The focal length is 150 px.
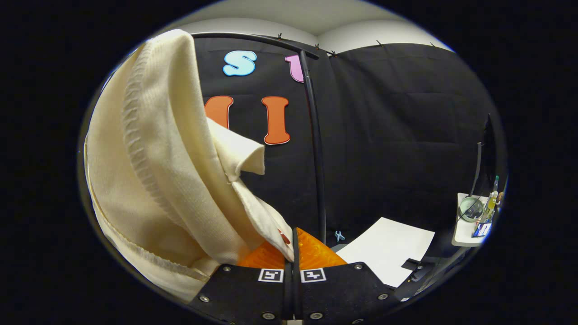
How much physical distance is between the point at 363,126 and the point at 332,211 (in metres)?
0.852

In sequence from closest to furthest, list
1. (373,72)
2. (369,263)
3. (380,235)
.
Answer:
(369,263)
(380,235)
(373,72)

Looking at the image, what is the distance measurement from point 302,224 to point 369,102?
117.4 cm

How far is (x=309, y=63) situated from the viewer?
0.861 meters

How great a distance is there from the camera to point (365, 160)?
3.363ft

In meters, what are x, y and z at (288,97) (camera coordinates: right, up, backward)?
(-0.010, 0.478, -0.796)

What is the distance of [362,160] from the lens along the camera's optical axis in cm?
104.6

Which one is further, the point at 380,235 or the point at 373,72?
the point at 373,72

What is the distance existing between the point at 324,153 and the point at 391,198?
2.195 feet

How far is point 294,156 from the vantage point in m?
0.885

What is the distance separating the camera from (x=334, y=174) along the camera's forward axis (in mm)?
1120

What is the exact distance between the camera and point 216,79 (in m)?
0.555

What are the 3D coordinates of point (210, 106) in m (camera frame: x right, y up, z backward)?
(-0.390, 0.329, -0.575)

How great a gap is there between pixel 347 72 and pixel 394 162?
0.946 m

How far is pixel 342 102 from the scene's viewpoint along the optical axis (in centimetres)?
106.5

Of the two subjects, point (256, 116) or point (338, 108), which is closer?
point (256, 116)

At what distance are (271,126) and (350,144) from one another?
685mm

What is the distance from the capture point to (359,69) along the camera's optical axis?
0.859 metres

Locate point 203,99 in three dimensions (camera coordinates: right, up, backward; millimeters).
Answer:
(-427, 370, -551)

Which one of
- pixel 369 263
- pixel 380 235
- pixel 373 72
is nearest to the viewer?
pixel 369 263

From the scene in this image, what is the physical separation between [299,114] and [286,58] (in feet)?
1.615

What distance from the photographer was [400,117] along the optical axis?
0.742 meters

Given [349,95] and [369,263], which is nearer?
[369,263]
